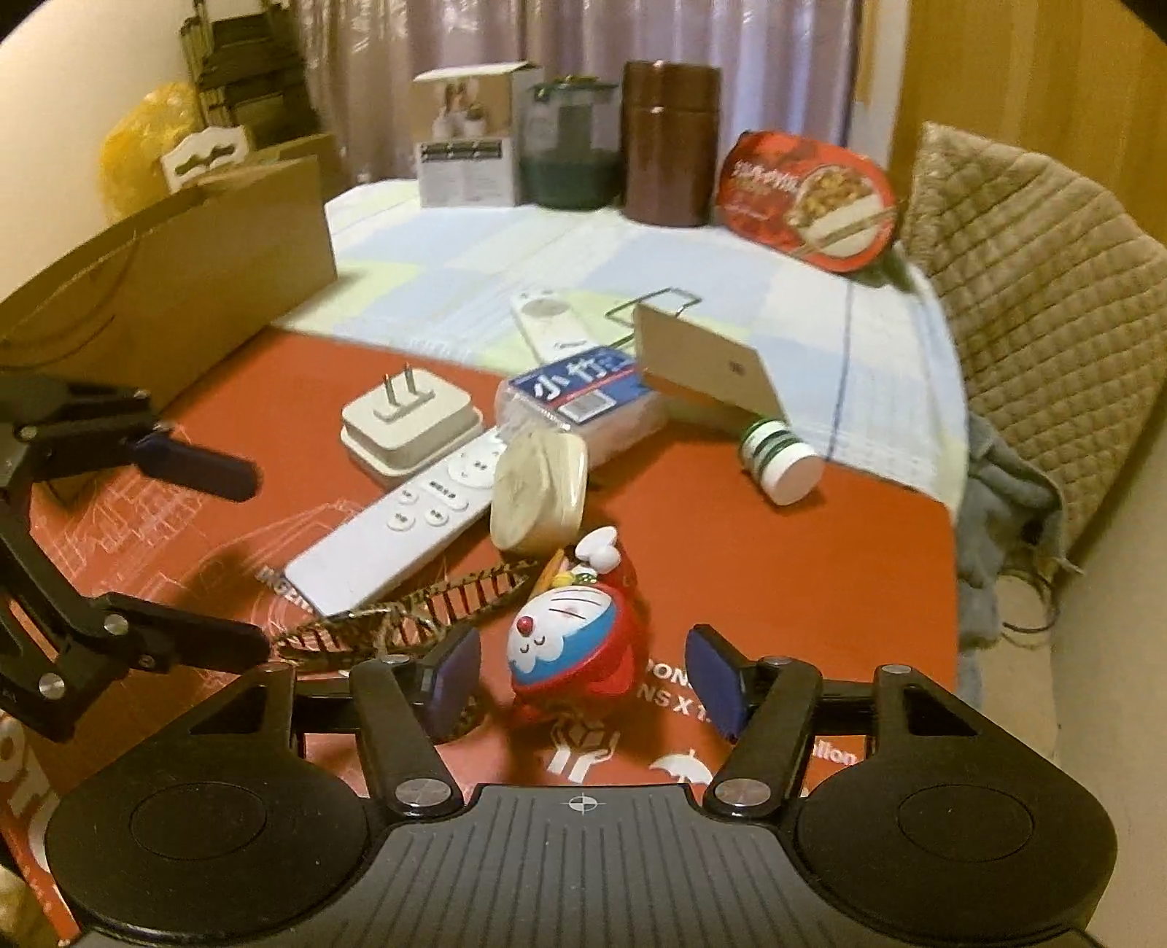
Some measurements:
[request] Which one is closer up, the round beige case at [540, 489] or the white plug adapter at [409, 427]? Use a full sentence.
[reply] Checking the round beige case at [540, 489] against the white plug adapter at [409, 427], the one with less depth is the round beige case.
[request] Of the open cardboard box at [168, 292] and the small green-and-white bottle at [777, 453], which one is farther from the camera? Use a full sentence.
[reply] Seen from the camera, of the small green-and-white bottle at [777, 453] and the open cardboard box at [168, 292] the further one is the open cardboard box.
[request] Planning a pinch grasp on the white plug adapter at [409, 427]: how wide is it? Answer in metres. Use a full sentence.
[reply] To fit around the white plug adapter at [409, 427], the fingers should spread 0.067 m.
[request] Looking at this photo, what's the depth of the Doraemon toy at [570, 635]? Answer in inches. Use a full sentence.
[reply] Measured from the camera, the Doraemon toy at [570, 635] is 6.1 in away.
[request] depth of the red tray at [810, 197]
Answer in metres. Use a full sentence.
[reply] The camera is separated from the red tray at [810, 197] by 0.449 m.
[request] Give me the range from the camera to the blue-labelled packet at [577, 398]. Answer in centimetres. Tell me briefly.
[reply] The blue-labelled packet at [577, 398] sits 25.4 cm from the camera.
